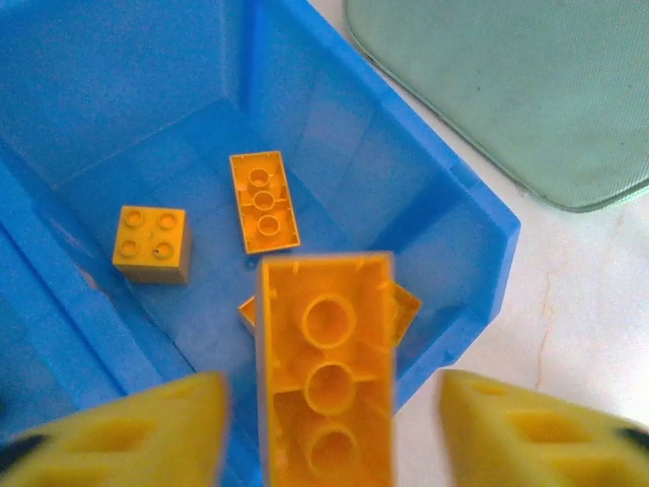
[request] the camera and the orange-yellow lego seen at [327, 374] less than 0.04 m apart?
[reply] No
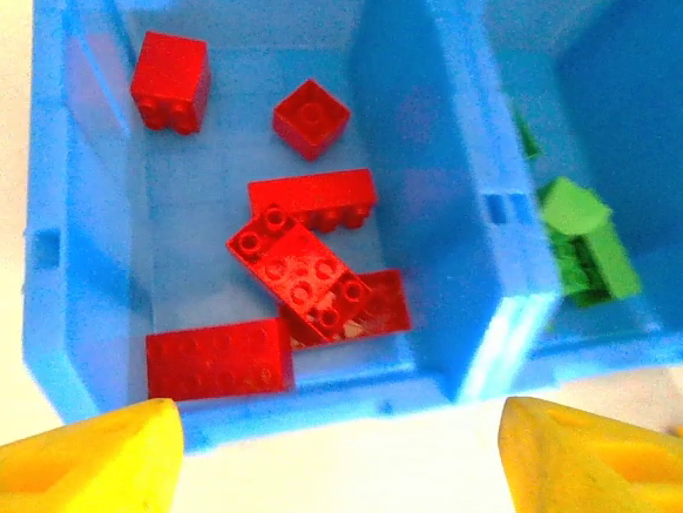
[request] the camera and the tray seen at [73, 263] less than 0.1 m apart?
[reply] No
